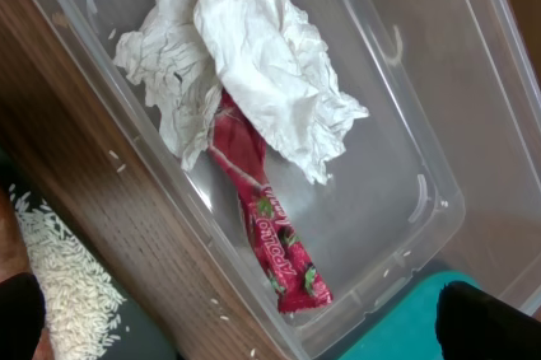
To aim directly at the crumpled white napkin at [241, 48], the end effector must shift, in its own camera frame, up.
Relative to the gripper, the red shiny wrapper at [271, 227] is on the right.
In camera coordinates, the crumpled white napkin at [241, 48] has a depth of twenty-three centimetres.
The red shiny wrapper at [271, 227] lies ahead of the gripper tips, along the gripper axis, by eleven centimetres.
